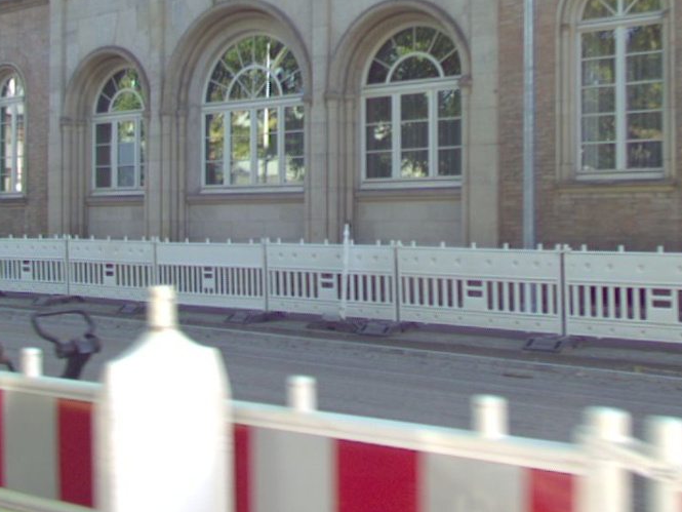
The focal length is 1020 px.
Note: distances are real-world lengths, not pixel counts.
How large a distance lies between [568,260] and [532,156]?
2523 mm

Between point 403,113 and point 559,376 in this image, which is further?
point 403,113

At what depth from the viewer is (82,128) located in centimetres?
1982

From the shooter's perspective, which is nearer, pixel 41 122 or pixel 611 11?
pixel 611 11

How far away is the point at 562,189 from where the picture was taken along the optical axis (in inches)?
545

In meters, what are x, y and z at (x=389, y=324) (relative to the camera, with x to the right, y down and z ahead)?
(0.58, 0.82, 12.90)

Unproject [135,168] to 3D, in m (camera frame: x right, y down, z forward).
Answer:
(-3.94, -1.62, 19.24)

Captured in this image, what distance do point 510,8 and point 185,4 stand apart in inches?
248

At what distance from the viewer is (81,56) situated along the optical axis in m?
19.4

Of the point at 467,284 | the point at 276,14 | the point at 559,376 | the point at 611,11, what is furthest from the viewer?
the point at 276,14

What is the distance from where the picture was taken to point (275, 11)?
54.4ft

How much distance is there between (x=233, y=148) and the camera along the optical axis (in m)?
18.0

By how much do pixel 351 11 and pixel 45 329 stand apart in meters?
6.60

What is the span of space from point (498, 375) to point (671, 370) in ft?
5.42

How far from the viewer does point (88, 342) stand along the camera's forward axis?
1283 centimetres

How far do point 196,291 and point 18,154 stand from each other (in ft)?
27.1

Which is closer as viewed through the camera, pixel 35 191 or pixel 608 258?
pixel 608 258

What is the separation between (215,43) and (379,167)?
3959mm

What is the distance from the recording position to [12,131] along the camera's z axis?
2108 centimetres

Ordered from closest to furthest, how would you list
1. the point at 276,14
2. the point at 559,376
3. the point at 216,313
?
the point at 559,376, the point at 216,313, the point at 276,14

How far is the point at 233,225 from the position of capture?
17.7m

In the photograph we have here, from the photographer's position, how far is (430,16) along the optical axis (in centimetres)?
1517

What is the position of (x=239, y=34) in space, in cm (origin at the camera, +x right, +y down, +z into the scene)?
(-179, -375, 1754)
